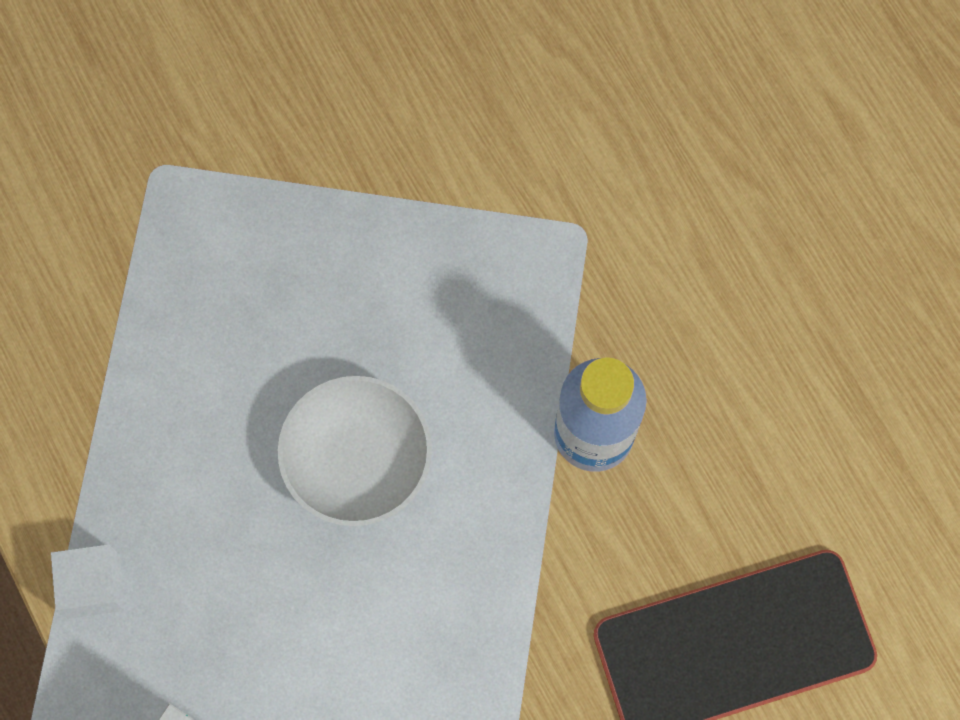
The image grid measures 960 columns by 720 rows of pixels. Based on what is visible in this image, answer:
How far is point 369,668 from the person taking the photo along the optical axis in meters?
1.11

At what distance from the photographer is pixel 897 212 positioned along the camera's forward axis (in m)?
1.20

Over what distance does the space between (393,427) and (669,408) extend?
0.570ft

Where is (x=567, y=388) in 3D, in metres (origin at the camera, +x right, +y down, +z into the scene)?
(0.051, 0.017, 1.071)

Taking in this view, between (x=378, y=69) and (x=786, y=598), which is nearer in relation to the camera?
(x=786, y=598)

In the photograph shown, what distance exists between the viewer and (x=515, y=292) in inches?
46.38

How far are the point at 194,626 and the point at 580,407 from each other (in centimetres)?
27.3

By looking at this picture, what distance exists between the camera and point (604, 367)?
1045 millimetres

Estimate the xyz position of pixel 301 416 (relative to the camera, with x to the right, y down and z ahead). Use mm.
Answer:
(-110, 35, 1133)

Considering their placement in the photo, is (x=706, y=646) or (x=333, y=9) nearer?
(x=706, y=646)

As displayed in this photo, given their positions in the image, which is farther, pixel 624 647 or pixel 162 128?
pixel 162 128

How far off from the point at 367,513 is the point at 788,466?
0.26 meters

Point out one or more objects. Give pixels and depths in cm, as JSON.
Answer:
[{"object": "phone", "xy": [737, 642], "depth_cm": 110.8}]

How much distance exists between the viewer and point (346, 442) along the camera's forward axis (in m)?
1.15

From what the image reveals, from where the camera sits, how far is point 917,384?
1163mm

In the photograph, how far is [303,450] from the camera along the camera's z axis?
1138mm

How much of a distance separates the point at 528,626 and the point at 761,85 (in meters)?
0.39

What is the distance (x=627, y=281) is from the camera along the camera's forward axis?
1181 millimetres
